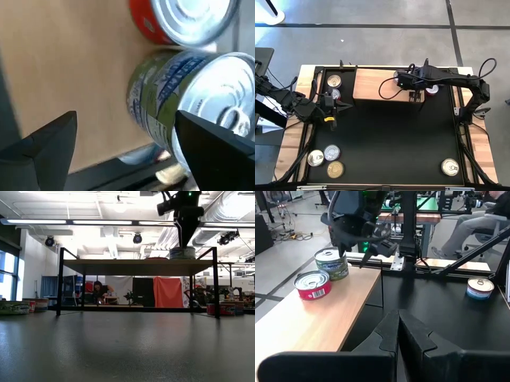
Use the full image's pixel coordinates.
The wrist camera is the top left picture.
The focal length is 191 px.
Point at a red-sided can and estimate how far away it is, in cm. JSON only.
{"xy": [185, 9], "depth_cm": 13.6}
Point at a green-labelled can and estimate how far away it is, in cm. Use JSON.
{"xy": [194, 105], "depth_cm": 12.0}
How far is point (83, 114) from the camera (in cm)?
15.9
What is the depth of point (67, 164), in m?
0.089
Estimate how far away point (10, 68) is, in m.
0.130
